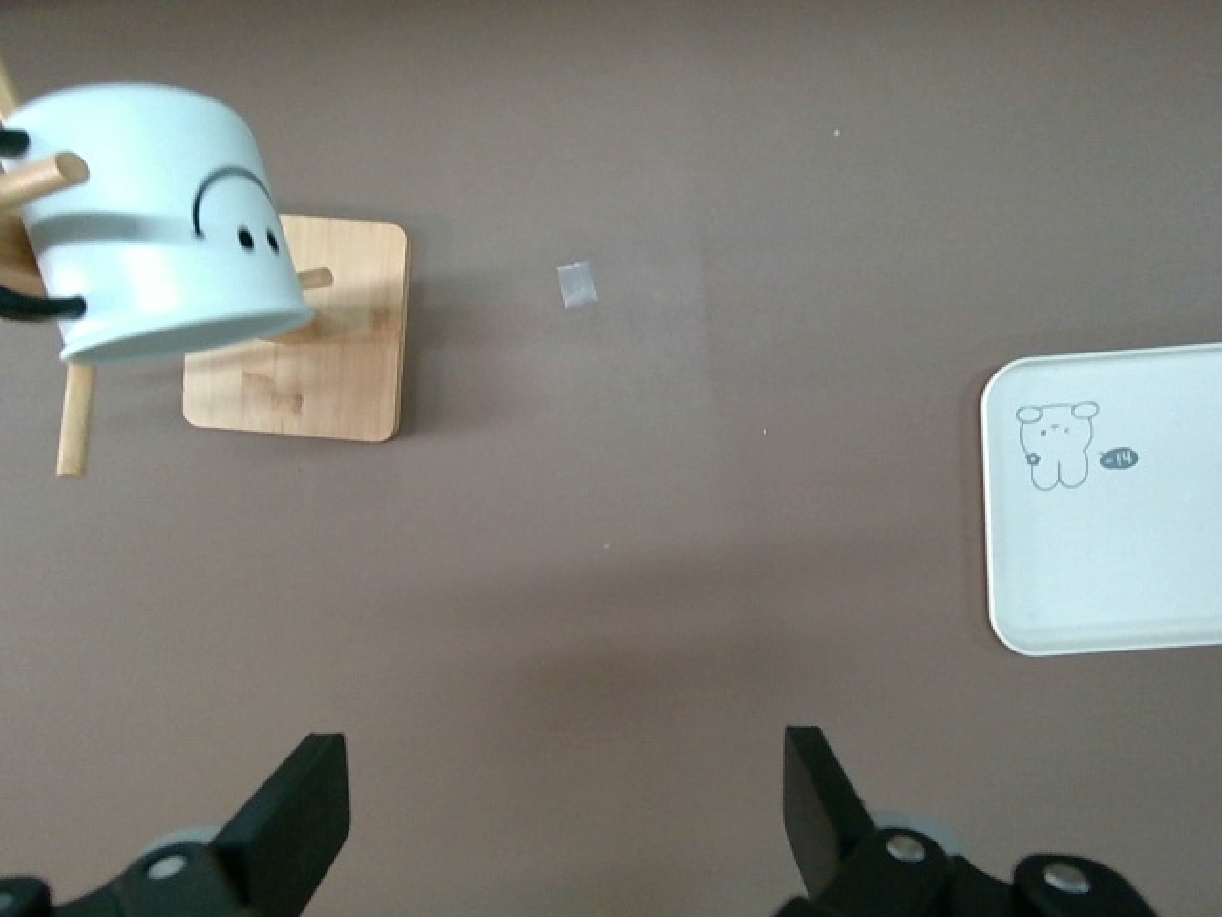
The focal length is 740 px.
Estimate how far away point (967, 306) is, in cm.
53.4
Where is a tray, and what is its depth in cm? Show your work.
Pixel: (1100, 440)
Edges: (1100, 354), (1111, 650)
Size in pixels = sqrt((1111 - 1100)**2 + (650 - 354)**2) = 296 px
True size ~ 21.9 cm
Depth = focal length * true size / size in pixels = 740 * 21.9 / 296 = 54.7 cm
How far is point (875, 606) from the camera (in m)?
0.55
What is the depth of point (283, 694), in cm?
56.9
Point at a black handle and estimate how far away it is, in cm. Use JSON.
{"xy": [20, 306], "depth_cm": 25.6}
